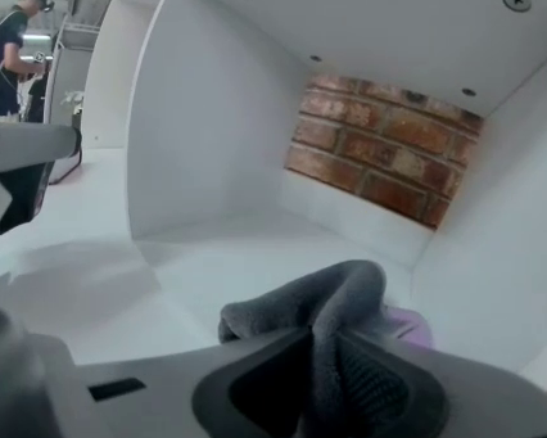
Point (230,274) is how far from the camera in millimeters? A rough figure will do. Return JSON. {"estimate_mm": 186}
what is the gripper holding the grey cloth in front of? a white box-like shelf
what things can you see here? a grey cloth, gripper fingers, something purple, white panels, a brick-patterned surface, screws and a person in the background.
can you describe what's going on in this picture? a gripper has a grey cloth between its fingers in front of a white compartment with a brick-patterned patch at the back, and a person stands off in the background.
